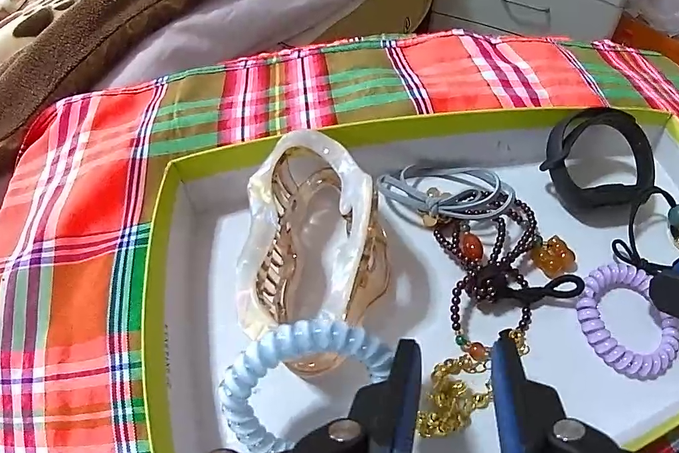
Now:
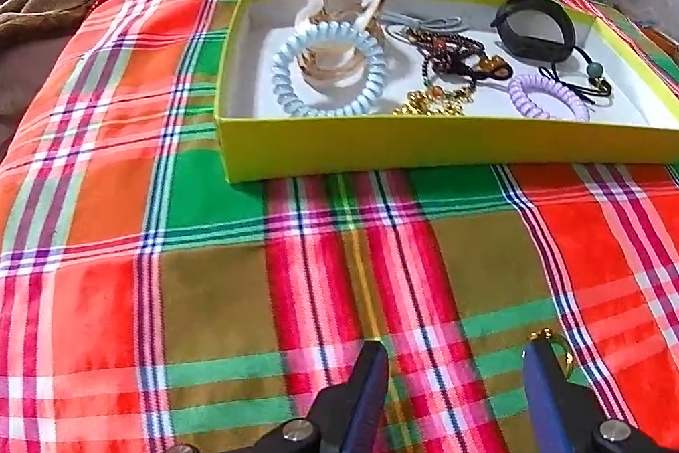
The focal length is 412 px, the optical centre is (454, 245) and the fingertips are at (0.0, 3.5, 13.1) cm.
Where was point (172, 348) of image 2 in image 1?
out of view
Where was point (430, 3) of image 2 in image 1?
[451, 141]
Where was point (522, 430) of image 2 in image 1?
out of view
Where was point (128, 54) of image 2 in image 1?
[50, 275]
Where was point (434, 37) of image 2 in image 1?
[464, 230]
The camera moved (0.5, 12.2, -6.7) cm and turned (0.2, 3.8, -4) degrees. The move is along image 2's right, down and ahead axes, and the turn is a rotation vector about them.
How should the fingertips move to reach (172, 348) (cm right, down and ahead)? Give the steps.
Match in image 1: out of view, so can't triangulate
Depth by eye ≈ 11.1 cm
Right of the camera ≈ -9.4 cm
Down from the camera ≈ 3.5 cm
From the fingertips = (right, down, depth) - fingertips = (-9.4, 3.5, 11.1) - (0.0, 3.5, 13.1) = (-9.4, 0.0, -2.0) cm
Would the fingertips close on that exact spot? no
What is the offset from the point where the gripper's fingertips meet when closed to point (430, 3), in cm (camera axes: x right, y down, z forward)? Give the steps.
Match in image 1: (451, 141)
Lens distortion: too large to triangulate
Depth by eye ≈ 25.3 cm
Right of the camera ≈ -1.7 cm
Down from the camera ≈ -16.9 cm
From the fingertips = (right, down, depth) - fingertips = (-1.7, -16.9, 25.3) - (0.0, 3.5, 13.1) = (-1.7, -20.4, 12.2) cm
Would the fingertips close on that exact spot? no
